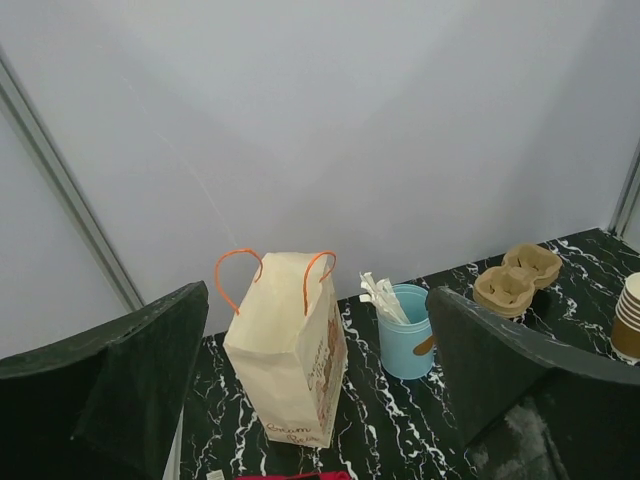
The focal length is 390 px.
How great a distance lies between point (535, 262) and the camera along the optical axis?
88.9 centimetres

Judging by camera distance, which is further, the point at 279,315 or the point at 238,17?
the point at 279,315

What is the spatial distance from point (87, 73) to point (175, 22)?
0.15 m

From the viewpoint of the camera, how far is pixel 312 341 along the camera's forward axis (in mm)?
578

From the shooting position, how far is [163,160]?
2.202 feet

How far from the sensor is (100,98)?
0.60 meters

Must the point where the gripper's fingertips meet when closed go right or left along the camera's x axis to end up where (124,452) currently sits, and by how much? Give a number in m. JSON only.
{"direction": "left", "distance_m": 0.044}

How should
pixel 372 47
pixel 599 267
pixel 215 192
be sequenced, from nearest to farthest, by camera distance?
pixel 372 47 → pixel 215 192 → pixel 599 267

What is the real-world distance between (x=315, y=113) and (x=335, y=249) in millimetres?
307

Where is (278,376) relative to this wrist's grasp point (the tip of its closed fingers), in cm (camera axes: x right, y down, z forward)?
(-6.0, 17.1, 40.8)

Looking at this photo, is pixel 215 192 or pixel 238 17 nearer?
pixel 238 17

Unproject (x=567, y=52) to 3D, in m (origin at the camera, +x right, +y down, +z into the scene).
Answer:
(0.471, -0.366, 0.738)

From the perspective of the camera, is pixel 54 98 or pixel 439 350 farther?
pixel 54 98

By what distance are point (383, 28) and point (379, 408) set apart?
0.66 m

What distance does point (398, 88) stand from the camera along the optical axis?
69.9 centimetres

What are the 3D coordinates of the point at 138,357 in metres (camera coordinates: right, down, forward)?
(-0.045, 0.028, 0.095)

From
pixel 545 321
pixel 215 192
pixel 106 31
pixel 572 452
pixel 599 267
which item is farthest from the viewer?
pixel 599 267

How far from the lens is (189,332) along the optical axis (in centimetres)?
13.1

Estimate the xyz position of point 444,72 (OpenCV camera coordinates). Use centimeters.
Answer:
(22.3, -31.1, 70.3)

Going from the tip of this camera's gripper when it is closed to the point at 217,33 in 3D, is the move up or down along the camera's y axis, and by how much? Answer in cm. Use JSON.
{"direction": "up", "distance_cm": 33.8}

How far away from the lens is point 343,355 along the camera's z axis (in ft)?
2.57

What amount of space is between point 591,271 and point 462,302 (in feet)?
3.23

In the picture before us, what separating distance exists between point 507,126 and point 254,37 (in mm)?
531

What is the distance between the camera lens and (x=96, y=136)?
625mm

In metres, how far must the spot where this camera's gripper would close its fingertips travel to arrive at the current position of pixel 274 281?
0.56

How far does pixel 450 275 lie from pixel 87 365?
3.174 ft

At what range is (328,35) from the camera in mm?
625
